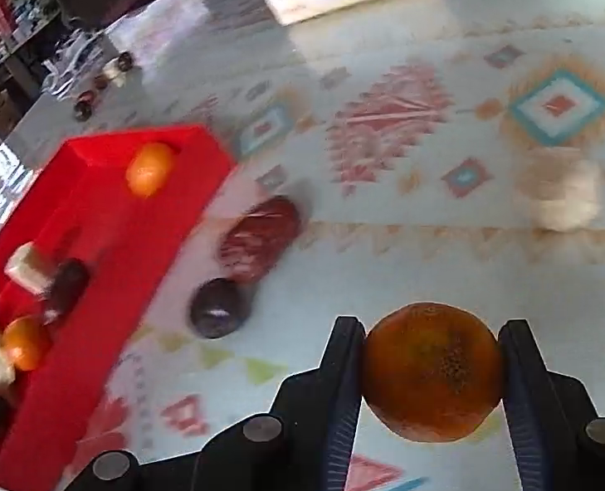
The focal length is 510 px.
Which is nearer to us in this shot, the surface at (104, 344) or the surface at (327, 2)? Return JSON.
Answer:
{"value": "surface at (104, 344)"}
depth of the surface at (237, 386)
In centimeters, please. Roughly is fine. Return JSON.
Answer:
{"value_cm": 21}
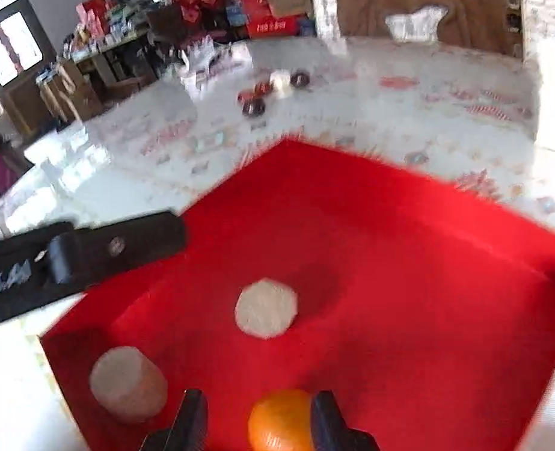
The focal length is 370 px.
Which is nearer to us in this shot, the surface at (119, 420) or the surface at (175, 103)? Return JSON.
Answer:
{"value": "surface at (119, 420)"}
depth of the surface at (90, 63)
In centimeters, please. Roughly is fine. Return JSON.
Answer:
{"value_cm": 379}
